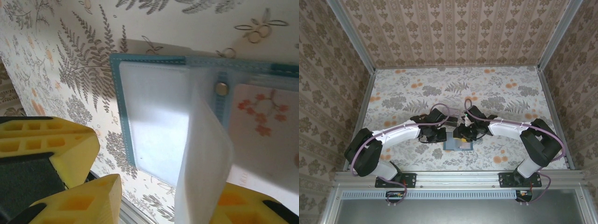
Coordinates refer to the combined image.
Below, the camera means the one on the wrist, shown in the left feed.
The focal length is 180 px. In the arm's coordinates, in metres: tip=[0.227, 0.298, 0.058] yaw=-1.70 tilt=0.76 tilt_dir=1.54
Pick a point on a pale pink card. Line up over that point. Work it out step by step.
Pale pink card: at (261, 121)
Where the gripper would land: (196, 142)
Error right in the image: about 0.031 m
Error up in the image: about 0.029 m
Image right, in the arm's axes = (cos(yaw), sin(yaw)) = (cos(-1.70), sin(-1.70)) = (-0.129, -0.992)
Image up, in the arm's axes = (-sin(yaw), cos(yaw)) = (0.992, -0.129)
Move = error right * image right + error up * image up = 0.031 * (-0.129, -0.992) + 0.029 * (0.992, -0.129) = (0.025, -0.034) m
Goal = tip + move = (0.227, 0.298) + (0.025, -0.034) = (0.252, 0.264) m
Distance to move = sqrt(0.025^2 + (-0.034)^2) = 0.042 m
Lined up before the move (within 0.02 m)? 0.042 >= 0.02, so no
